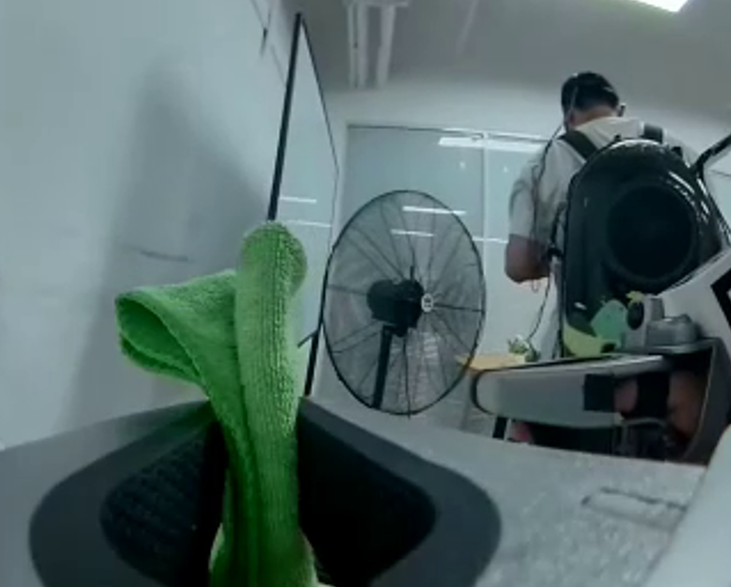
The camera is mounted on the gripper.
[request] The cloth @ column 250, row 413 — depth? Use a full sentence.
[reply] The distance between the lens and the cloth @ column 250, row 413 is 9.6 centimeters.
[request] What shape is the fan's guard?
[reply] The fan's guard is round.
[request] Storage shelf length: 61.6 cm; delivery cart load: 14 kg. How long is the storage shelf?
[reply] 61.6 cm
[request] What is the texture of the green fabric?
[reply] It has a fuzzy, looped texture like terry cloth.
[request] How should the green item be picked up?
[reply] Pinch its upper part gently and lift.
